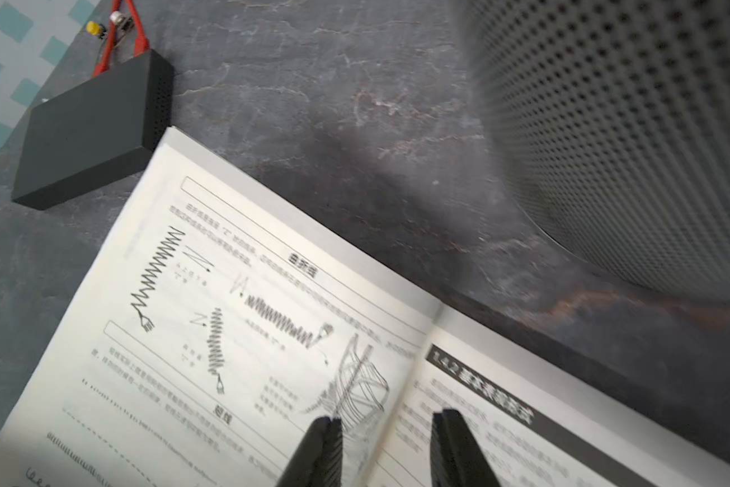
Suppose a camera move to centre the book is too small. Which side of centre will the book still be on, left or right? Left.
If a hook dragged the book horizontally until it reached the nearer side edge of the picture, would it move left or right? Left.
